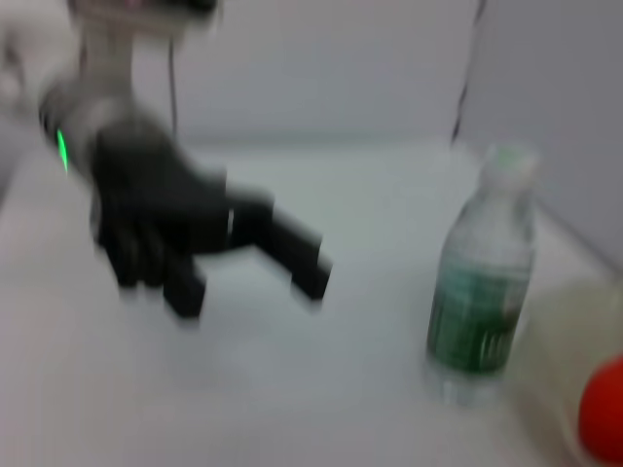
The 3D distance between the point at (274, 295) and the point at (27, 316) comes to 201 millimetres.
Depth-wise, of the point at (485, 47) and the point at (489, 434), the nearer is the point at (489, 434).
The depth of the point at (112, 232) is 323 millimetres.
The range from the camera to the point at (221, 159) is 739 millimetres.
The point at (27, 316) has a depth from the camera of 483 millimetres.
The picture puts the point at (542, 421) at a depth of 423 millimetres.
